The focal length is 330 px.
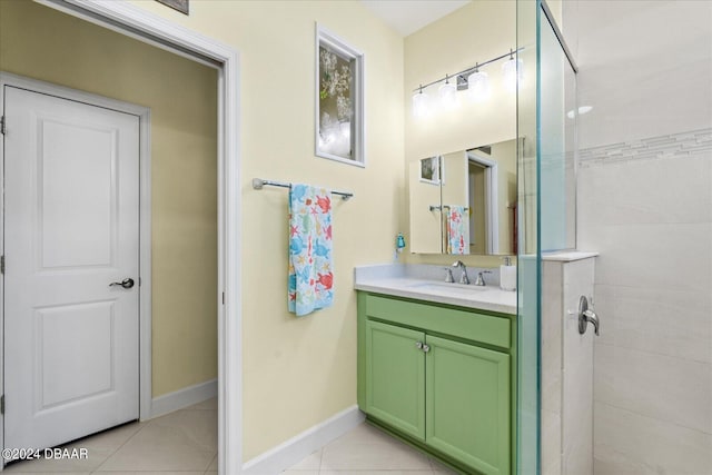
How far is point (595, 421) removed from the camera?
159cm

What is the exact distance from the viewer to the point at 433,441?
1705 millimetres

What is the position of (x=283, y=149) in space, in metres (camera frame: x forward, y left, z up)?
(1.74, 0.38, 0.46)

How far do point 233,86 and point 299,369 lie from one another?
1467mm

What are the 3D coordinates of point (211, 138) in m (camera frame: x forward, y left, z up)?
(2.56, 1.11, 0.77)

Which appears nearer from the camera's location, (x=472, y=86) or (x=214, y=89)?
(x=472, y=86)

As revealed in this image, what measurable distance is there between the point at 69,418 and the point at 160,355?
535 mm

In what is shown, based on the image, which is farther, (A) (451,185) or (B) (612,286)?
(A) (451,185)

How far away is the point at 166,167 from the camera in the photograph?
7.55 ft

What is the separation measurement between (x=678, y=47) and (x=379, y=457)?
2356mm

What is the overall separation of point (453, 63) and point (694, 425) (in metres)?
2.25

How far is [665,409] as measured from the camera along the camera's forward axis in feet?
4.63

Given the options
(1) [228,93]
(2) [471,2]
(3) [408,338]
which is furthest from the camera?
(2) [471,2]

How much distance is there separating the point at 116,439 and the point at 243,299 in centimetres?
134

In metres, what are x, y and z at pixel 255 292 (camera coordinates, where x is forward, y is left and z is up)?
(1.62, 0.49, -0.27)

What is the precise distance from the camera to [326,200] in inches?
72.3

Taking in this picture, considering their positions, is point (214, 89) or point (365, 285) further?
point (214, 89)

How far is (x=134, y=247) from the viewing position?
217 cm

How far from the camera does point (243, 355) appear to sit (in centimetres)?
157

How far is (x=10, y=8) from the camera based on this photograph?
5.69 ft

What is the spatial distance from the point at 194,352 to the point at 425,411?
1717 mm

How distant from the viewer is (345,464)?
1.74 metres

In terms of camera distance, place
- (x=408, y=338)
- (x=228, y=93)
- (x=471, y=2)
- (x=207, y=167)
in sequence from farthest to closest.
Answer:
(x=207, y=167), (x=471, y=2), (x=408, y=338), (x=228, y=93)
